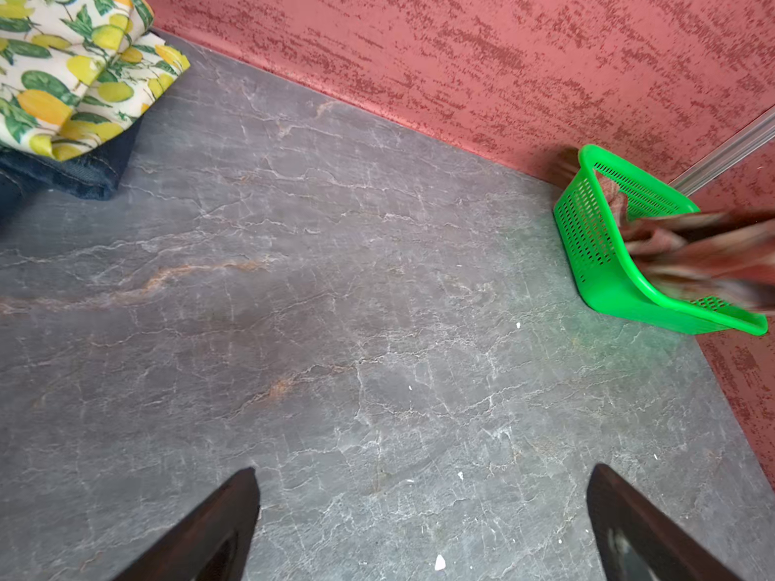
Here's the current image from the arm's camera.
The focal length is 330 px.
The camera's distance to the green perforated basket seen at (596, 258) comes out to 459 millimeters.
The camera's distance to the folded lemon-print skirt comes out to 191 millimeters.
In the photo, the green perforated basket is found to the right of the gripper.
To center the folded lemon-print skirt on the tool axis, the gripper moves 217 millimeters to the left and 106 millimeters up.
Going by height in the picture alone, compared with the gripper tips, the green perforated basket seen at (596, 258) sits higher.
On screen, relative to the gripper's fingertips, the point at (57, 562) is lower.
